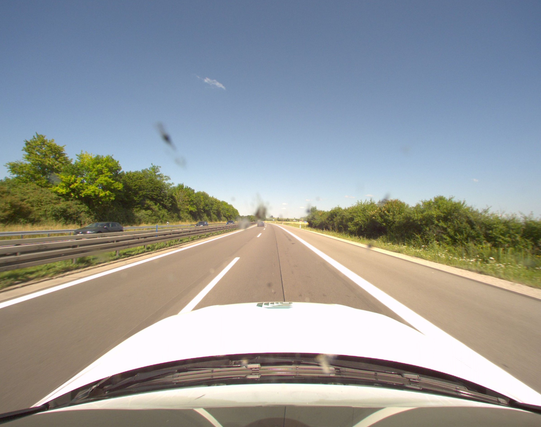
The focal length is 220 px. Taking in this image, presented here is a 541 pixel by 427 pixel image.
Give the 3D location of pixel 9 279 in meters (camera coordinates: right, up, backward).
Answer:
(-6.38, -1.60, -5.38)

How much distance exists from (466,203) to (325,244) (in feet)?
27.2

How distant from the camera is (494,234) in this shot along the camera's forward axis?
29.4 feet

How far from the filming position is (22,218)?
22.0m

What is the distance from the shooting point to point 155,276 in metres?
6.24

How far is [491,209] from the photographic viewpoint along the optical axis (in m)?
10.5

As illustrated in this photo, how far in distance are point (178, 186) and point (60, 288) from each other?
225 ft

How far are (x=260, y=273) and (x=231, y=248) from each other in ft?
21.1

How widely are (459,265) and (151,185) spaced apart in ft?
166

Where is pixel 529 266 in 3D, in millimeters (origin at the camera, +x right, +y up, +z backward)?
(8412, -1721, -7084)

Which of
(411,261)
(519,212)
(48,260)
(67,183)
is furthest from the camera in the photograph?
(67,183)

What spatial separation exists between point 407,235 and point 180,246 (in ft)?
48.2

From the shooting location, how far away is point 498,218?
922 centimetres

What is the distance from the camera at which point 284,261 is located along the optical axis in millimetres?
8071

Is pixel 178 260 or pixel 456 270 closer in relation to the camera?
pixel 456 270

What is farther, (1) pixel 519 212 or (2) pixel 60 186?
(2) pixel 60 186

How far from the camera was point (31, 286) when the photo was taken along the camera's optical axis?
5.35 m

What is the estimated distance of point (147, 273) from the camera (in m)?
6.61

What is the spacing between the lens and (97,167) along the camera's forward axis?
97.7ft

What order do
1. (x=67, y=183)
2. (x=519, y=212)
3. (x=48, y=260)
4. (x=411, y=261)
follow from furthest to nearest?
(x=67, y=183) > (x=519, y=212) > (x=411, y=261) > (x=48, y=260)

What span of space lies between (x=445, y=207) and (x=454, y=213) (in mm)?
724

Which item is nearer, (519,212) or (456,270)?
(456,270)

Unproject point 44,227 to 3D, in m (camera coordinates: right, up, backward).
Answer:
(-23.67, -1.52, -23.17)
